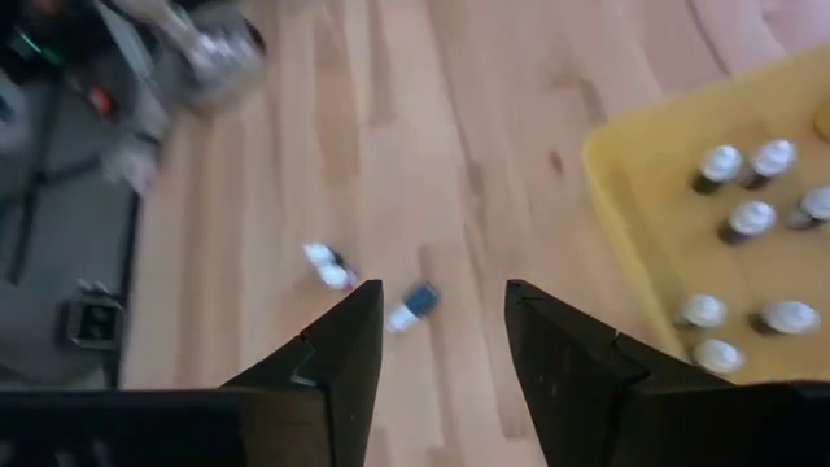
Suppose a hand presses on the camera-view left side of the small white-capped bottle @ x=750, y=221 and shoves it sideways; will the small white-capped bottle @ x=750, y=221 go toward the gripper or away from the gripper?
Answer: away from the gripper
Relative to the gripper in the camera image, which side does the cap @ x=773, y=160 occupy, right or left?
Answer: right
From the wrist camera's view, if the gripper slides left, is it moving away from or toward the cap @ x=773, y=160?
Answer: away from
